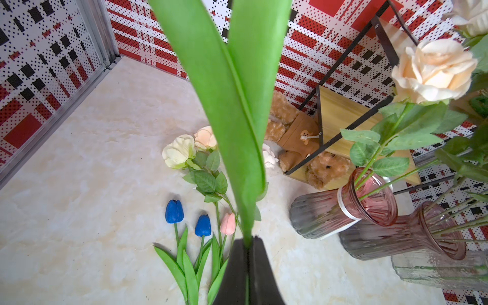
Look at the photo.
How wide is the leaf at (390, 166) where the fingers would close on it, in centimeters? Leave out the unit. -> 3.0
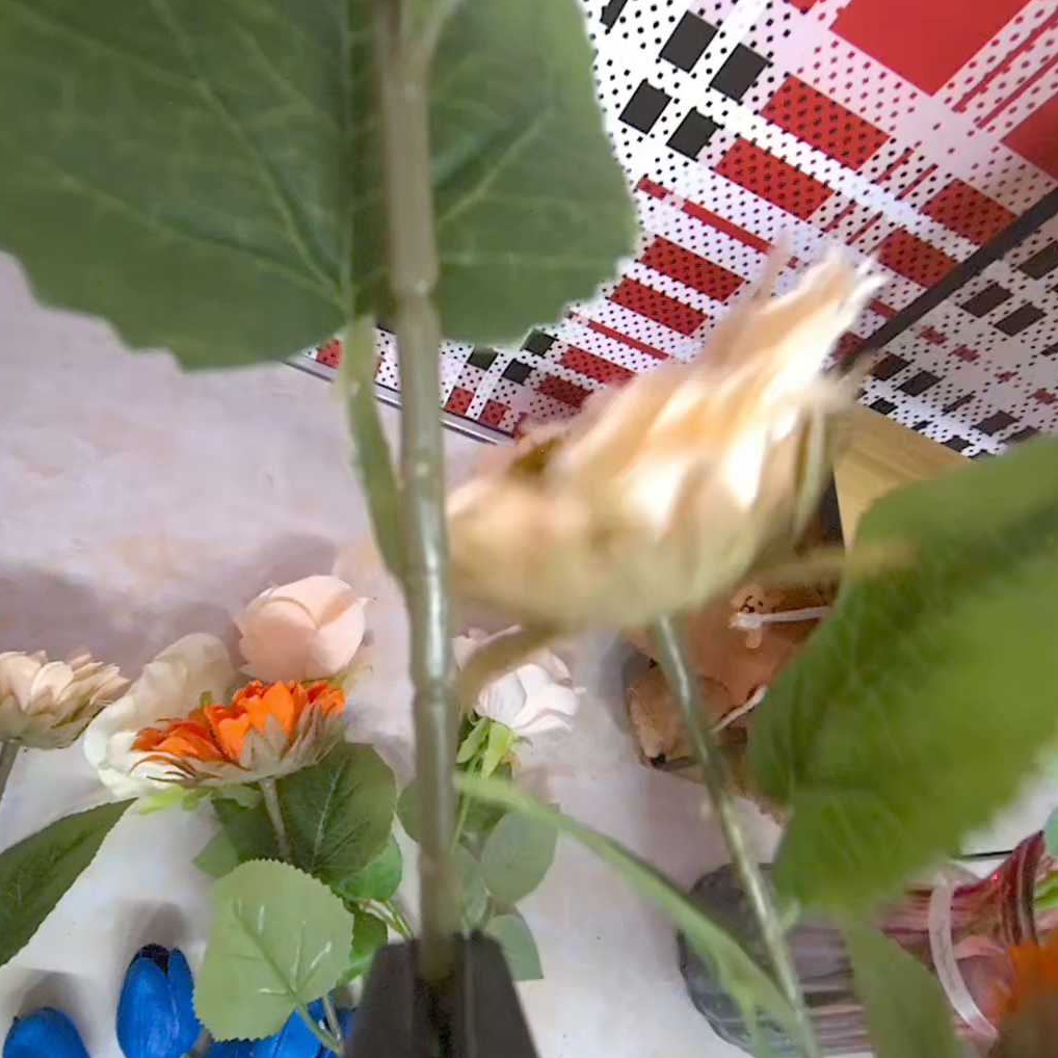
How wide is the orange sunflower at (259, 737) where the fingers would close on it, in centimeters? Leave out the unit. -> 3.8
